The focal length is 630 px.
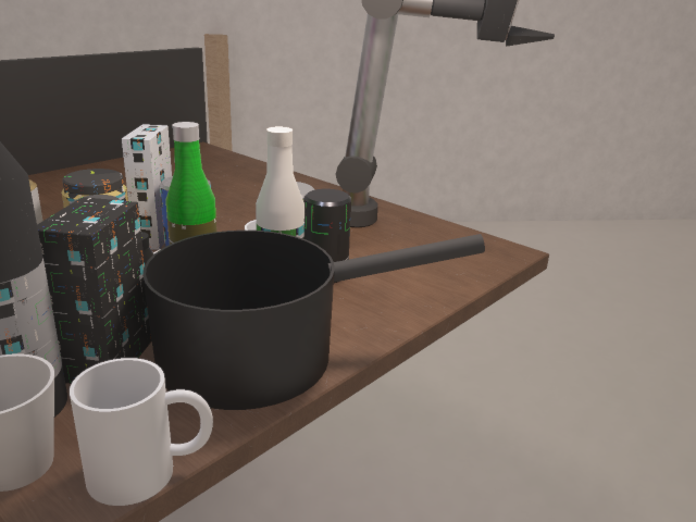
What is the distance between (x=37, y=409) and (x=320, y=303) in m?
0.27

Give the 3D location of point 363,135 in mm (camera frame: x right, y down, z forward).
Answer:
(26, -207, 1037)

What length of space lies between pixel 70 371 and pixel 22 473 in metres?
0.14

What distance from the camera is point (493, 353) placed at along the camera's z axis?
2.41 meters

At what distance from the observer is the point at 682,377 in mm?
2312

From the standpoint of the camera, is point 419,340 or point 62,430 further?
point 419,340

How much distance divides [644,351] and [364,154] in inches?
74.29

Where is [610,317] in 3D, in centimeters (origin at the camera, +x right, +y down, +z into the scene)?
(113.0, 24.1, 271.0)

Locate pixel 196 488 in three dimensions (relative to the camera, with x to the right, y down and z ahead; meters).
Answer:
(-0.135, 0.203, 0.560)

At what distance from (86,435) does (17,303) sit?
0.14m

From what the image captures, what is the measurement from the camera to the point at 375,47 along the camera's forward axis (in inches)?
38.45

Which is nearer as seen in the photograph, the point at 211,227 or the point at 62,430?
the point at 62,430

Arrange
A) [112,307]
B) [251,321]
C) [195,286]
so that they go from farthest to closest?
[195,286] → [112,307] → [251,321]

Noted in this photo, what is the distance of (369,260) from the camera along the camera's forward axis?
684mm

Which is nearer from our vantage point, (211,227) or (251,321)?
(251,321)

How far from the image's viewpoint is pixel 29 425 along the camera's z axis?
50.6 centimetres

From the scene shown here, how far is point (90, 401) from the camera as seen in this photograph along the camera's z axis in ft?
1.74

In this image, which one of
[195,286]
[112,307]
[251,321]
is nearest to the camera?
[251,321]

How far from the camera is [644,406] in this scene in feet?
7.05

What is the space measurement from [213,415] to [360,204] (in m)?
0.55

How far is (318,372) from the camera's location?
67.6cm

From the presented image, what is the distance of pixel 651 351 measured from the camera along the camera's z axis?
2.47 metres

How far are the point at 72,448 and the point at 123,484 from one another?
0.10 metres
